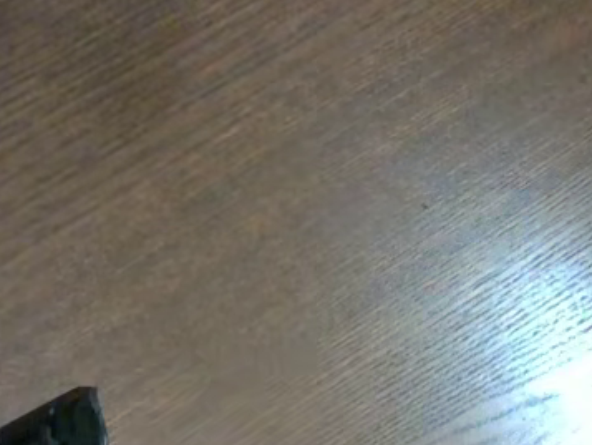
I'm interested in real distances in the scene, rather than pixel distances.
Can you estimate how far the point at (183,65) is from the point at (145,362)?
10.5 cm
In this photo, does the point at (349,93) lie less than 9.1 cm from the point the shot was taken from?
No
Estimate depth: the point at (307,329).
20.5 cm
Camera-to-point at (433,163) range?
19.6 cm
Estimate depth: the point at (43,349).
19.8 cm
